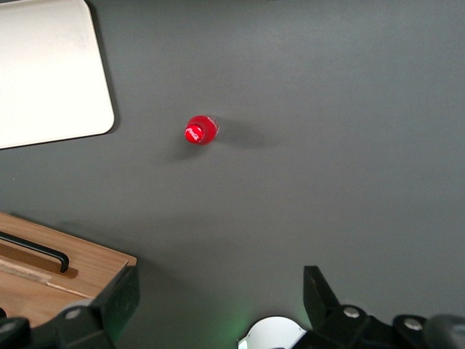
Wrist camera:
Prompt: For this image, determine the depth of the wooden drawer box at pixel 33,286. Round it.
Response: 0.48 metres

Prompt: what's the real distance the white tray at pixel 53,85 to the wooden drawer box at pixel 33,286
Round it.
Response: 0.40 metres

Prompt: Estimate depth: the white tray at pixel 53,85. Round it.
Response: 0.58 metres

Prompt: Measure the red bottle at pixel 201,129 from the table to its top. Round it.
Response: 0.19 metres

